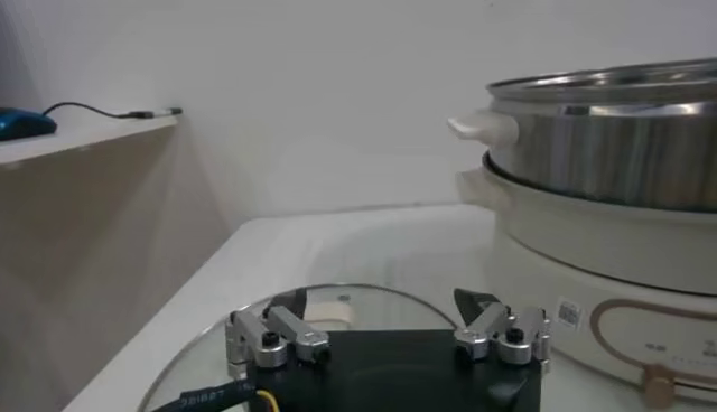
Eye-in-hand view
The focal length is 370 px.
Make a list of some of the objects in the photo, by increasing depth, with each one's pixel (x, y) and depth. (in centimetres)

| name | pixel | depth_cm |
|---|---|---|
| stainless steel steamer pot | [642, 136] | 21.4 |
| white electric cooker | [601, 186] | 23.6 |
| white wall shelf | [14, 152] | 37.9 |
| blue computer mouse | [15, 123] | 42.9 |

